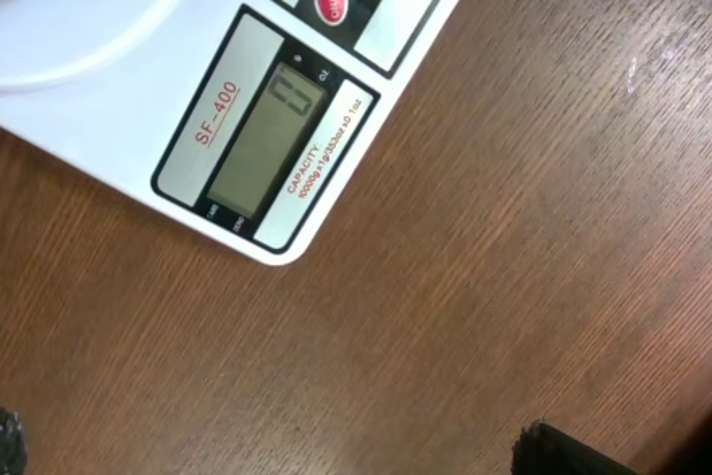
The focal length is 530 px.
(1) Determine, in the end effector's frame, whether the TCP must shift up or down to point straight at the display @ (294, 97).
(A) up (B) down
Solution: A
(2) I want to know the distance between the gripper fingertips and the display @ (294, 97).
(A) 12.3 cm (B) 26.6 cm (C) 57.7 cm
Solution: A
